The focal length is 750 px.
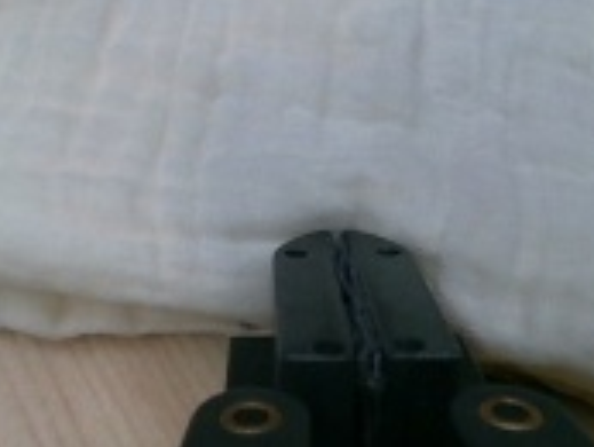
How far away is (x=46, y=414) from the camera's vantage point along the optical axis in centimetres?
10.8

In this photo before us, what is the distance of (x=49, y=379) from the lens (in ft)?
0.36

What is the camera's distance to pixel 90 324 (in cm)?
9.6

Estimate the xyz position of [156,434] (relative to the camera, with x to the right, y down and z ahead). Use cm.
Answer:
(-2.0, 3.1, 10.6)

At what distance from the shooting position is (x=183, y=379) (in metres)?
0.10

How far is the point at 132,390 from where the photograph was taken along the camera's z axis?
0.359 ft

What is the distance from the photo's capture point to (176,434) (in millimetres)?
106

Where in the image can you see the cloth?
(269,118)

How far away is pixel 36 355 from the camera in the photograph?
110 mm

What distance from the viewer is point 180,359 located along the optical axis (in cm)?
9.6

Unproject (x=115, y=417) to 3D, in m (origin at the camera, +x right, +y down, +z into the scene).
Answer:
(-0.027, 0.028, 0.108)
